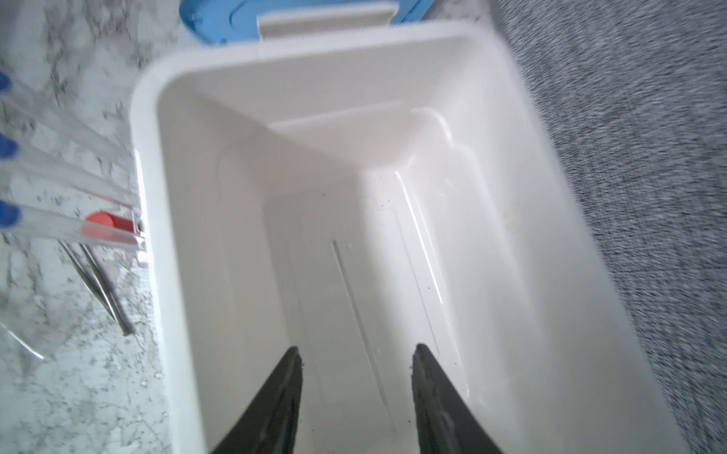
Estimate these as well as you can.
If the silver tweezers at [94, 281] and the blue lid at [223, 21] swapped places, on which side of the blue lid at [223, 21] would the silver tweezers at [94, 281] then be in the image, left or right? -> Right.
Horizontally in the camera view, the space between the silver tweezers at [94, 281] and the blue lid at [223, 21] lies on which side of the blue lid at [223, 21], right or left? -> Left.
